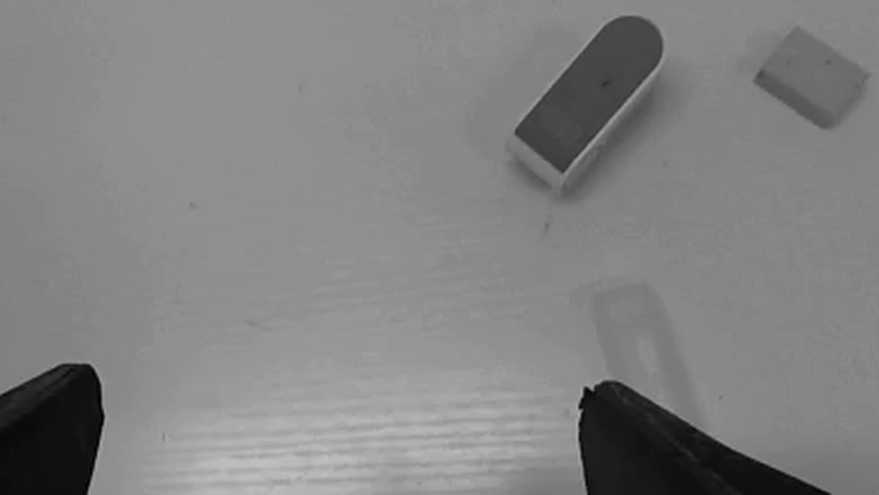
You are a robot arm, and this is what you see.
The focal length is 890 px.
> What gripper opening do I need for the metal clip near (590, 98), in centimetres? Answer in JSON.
{"estimate_cm": 2.7}
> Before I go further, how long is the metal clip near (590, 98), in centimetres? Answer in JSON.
{"estimate_cm": 6.5}
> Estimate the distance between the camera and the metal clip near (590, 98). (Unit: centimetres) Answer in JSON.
{"estimate_cm": 30.7}
